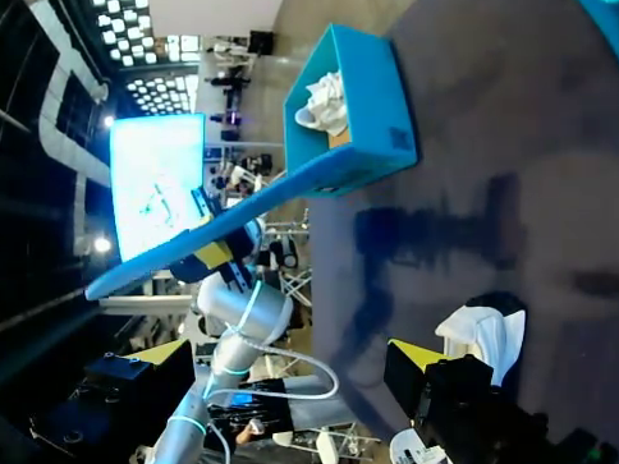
Q: Is the surface at column 106, row 325 located more distant from the camera compared to the surface at column 242, row 178?
A: Yes
Q: Estimate, in the real 3D scene, the distance from the surface at column 495, row 275 to the surface at column 106, row 325. Tell me briefly.
A: About 7.23 meters apart.
Q: Give me the depth of the surface at column 248, row 17. Tell me briefly.
A: Looks like 4.19 meters.
Q: What's the distance from my viewpoint to the surface at column 495, row 275? Tell me briefly.
A: 0.30 meters, roughly.
Q: In this picture, how far from the camera is the surface at column 408, row 226? Tell me briefly.
A: 0.49 meters or so.
Q: Tell me which of the surface at column 267, row 446 and the surface at column 223, row 35 sits nearer to the lens. Tell me briefly.
A: Looks like the surface at column 267, row 446.
